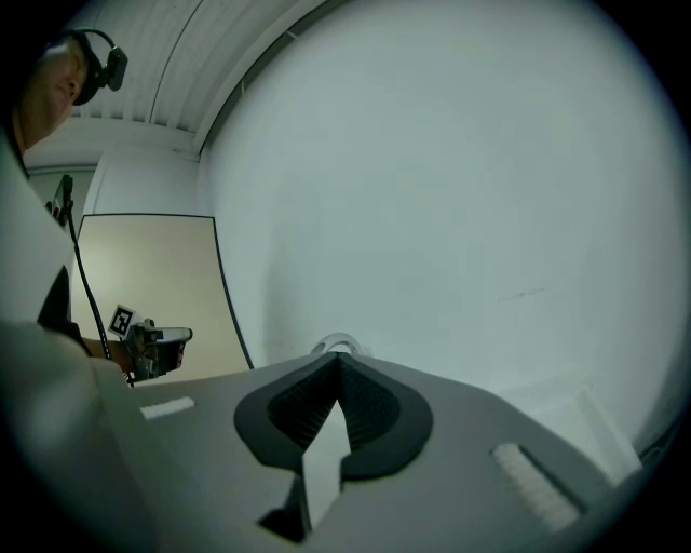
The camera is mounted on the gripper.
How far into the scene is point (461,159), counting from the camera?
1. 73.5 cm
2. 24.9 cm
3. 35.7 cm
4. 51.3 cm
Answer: 2.
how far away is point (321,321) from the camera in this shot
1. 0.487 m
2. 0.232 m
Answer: 1.
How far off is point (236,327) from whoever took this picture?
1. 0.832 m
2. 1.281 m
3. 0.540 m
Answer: 1.
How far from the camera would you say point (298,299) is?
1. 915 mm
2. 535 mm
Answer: 2.
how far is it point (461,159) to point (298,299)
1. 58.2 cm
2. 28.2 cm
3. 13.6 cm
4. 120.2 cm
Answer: 1.
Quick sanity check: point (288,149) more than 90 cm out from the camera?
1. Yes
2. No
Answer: 2.
